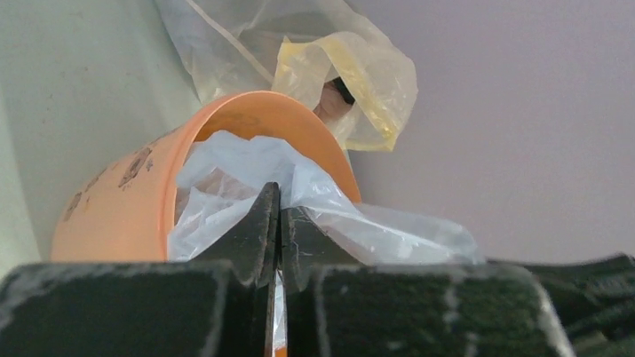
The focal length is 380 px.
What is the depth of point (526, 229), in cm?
70.6
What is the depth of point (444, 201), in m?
0.798
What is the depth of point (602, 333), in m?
0.309
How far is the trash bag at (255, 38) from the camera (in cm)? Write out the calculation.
Physical span ≈ 39.9 cm
Endpoints: (159, 8), (417, 90)
Span in the image = √((417 − 159)² + (90 − 8)²) = 271 px
Distance from the camera = focal length × physical span ÷ span in the image = 380 × 39.9 ÷ 271 = 55.9 cm
